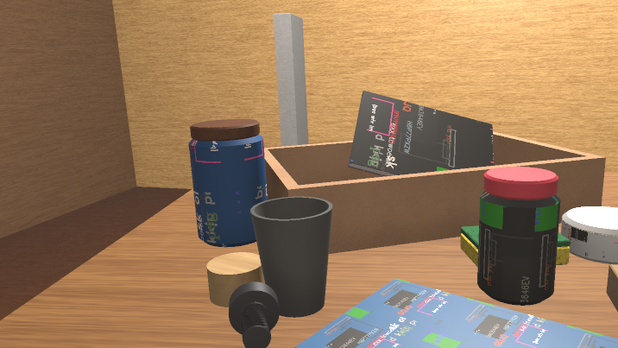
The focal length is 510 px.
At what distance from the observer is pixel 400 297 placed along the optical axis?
39.9 cm

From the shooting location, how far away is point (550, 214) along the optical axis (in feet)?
1.27

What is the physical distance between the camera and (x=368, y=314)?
1.231ft

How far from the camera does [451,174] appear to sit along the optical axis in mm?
549

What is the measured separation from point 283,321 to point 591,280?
0.28 m

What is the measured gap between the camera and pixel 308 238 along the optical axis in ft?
1.27

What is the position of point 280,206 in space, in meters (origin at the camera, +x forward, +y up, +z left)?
(0.440, -0.029, 0.024)

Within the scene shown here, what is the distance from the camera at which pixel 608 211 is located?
0.52 m

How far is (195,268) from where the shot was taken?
517 millimetres

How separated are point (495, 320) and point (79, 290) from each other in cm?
36.9

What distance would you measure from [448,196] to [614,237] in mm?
162

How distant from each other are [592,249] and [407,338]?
249 millimetres

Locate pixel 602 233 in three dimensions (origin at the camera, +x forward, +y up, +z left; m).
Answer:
(0.470, -0.056, -0.276)

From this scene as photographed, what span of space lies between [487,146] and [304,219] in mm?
399

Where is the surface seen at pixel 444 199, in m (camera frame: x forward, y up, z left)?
(0.553, -0.029, -0.149)

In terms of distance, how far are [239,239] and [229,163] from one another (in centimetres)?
8.7

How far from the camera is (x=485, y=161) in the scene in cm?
66.9

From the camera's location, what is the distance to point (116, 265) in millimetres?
535
